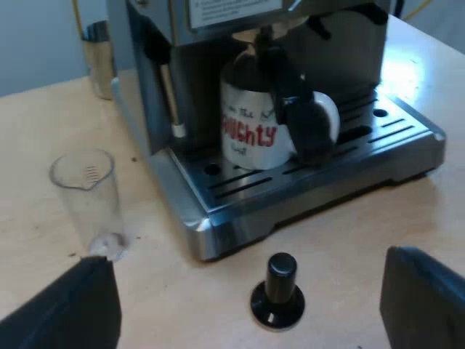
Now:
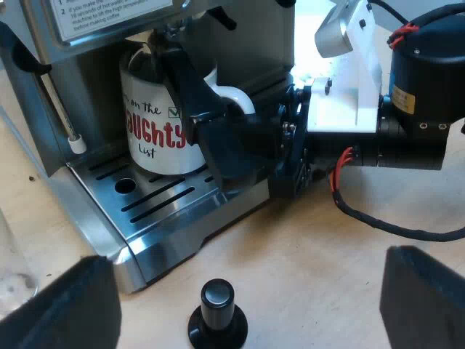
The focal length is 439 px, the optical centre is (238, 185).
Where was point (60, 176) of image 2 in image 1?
[161, 155]
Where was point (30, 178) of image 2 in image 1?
[133, 159]
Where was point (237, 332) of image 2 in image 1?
[294, 308]
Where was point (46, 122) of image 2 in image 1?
[157, 107]
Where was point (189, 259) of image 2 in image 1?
[259, 241]
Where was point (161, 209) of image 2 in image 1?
[242, 191]
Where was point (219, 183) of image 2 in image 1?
[300, 154]
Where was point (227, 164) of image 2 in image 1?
[309, 138]
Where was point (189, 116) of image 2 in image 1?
[281, 99]
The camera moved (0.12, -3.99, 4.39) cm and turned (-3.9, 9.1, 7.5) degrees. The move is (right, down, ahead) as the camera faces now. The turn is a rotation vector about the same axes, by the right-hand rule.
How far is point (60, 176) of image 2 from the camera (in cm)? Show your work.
In image 1: (161, 155)
Lens distortion: small
Without the rotation = (161, 155) rotated by (3.9, -9.1, -7.5) degrees = (80, 138)
Disparity in y = 138 - 176 = -38 px
Pixels from centre = 138 - 185 = -47 px
Depth = (focal length × move down - pixels from centre × move ahead) / disparity = (439 × (-3.99) - (-47) × 4.39) / (-38) = (-1751.61 - (-206.33)) / (-38) = -1545.28 / (-38) = 40.7 cm
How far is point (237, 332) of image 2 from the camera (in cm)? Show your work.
In image 1: (294, 308)
Lens distortion: small
Without the rotation = (294, 308) rotated by (3.9, -9.1, -7.5) degrees = (237, 272)
Disparity in y = 272 - 332 = -60 px
Pixels from centre = 272 - 185 = 87 px
Depth = (focal length × move down - pixels from centre × move ahead) / disparity = (439 × (-3.99) - 87 × 4.39) / (-60) = (-1751.61 - 381.93) / (-60) = -2133.54 / (-60) = 35.6 cm
